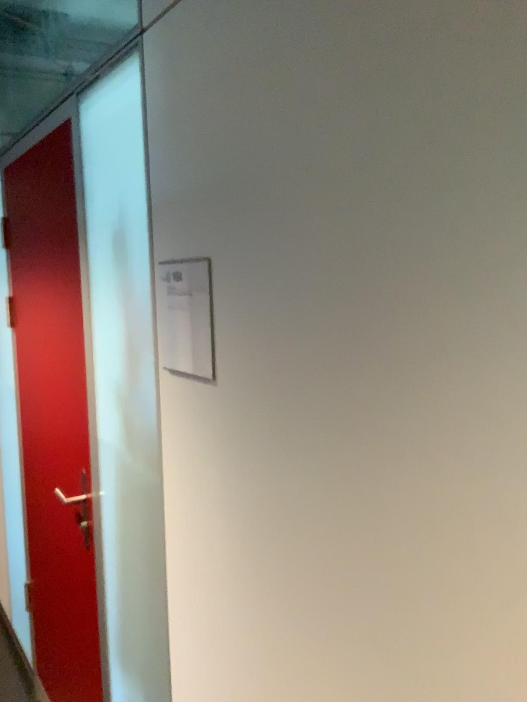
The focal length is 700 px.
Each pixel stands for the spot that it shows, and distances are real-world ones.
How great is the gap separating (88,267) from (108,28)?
80.2 inches

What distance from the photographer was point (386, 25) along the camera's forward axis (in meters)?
0.76

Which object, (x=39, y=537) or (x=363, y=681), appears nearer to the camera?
(x=363, y=681)

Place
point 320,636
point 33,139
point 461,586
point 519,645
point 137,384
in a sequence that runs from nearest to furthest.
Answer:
point 519,645
point 461,586
point 320,636
point 137,384
point 33,139

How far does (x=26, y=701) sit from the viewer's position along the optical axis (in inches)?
111

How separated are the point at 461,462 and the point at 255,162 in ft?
1.78

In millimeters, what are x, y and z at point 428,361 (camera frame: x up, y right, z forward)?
(-11, 176, 751)

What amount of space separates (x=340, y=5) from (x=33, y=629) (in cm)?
258

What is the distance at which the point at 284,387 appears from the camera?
1014 millimetres

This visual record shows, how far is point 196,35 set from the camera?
1169 millimetres

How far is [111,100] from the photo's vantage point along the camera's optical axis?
1553 mm

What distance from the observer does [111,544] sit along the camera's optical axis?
180cm

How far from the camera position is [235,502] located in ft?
3.87

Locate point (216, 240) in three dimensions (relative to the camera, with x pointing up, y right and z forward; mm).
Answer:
(183, -79, 1165)

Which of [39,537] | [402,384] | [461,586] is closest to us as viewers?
[461,586]

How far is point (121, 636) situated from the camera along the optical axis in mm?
1844

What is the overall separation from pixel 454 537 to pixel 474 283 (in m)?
0.27

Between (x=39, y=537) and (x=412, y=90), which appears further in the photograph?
(x=39, y=537)

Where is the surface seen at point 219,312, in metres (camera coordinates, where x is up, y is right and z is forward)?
(0.06, -0.07, 1.17)

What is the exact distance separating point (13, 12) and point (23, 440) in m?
2.05

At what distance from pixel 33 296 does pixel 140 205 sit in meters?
1.15

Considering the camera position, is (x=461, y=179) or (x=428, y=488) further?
(x=428, y=488)

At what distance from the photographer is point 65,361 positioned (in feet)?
6.97
